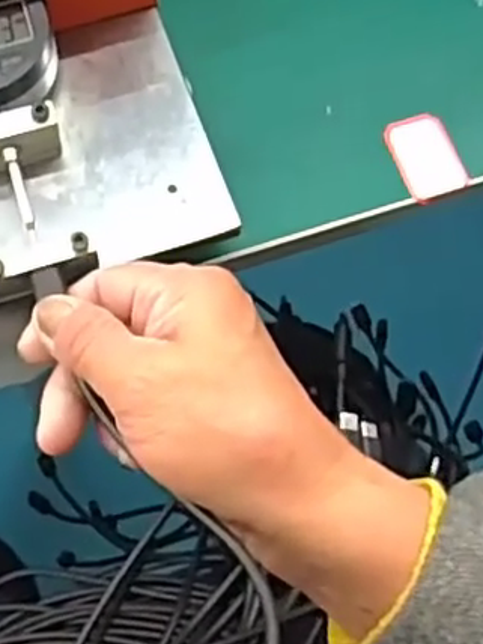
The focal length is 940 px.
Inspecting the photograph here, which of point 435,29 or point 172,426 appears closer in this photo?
point 172,426

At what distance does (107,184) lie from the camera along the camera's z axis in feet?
1.139

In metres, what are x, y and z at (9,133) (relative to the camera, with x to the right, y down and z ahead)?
(-0.083, -0.068, 0.326)

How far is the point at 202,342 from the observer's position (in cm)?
28.4

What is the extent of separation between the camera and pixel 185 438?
0.273 metres

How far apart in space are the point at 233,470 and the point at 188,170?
126 mm

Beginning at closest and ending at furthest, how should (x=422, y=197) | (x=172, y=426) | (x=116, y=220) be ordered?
1. (x=172, y=426)
2. (x=116, y=220)
3. (x=422, y=197)

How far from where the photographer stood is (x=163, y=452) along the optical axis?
0.277m

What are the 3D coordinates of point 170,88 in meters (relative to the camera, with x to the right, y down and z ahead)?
(-0.027, -0.092, 0.360)

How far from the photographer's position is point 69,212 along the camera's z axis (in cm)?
34.2

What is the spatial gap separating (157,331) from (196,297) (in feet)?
0.054

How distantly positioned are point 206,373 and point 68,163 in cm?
11.9

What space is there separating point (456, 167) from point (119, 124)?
0.448ft

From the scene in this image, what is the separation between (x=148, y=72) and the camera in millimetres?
362

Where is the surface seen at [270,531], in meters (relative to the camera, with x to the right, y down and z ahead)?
(0.007, 0.059, 0.282)

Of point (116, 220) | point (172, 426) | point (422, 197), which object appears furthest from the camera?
point (422, 197)

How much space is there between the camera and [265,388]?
0.920 feet

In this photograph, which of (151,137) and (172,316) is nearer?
(172,316)

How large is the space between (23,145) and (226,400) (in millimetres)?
128

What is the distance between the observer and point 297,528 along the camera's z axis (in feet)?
0.914

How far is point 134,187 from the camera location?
1.142 feet

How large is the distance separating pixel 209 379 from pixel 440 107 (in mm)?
195

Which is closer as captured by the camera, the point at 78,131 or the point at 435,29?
the point at 78,131
